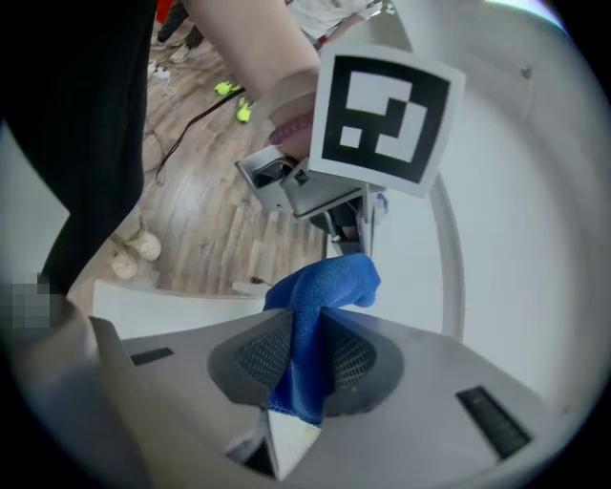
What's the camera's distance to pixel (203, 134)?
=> 1.00 metres or so.
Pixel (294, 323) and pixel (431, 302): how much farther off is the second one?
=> 0.91 metres more distance.
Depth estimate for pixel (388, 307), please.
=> Pixel (388, 307) sits about 1.24 metres away.
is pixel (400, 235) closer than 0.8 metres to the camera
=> No.
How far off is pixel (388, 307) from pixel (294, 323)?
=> Roughly 1.53 metres in a straight line.
